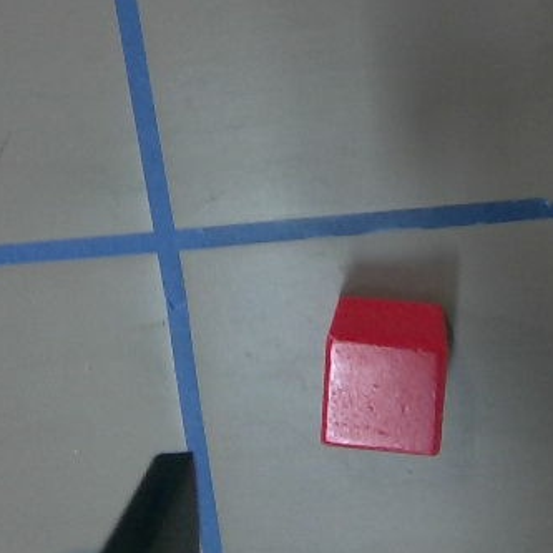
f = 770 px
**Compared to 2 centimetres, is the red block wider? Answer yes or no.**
Yes.

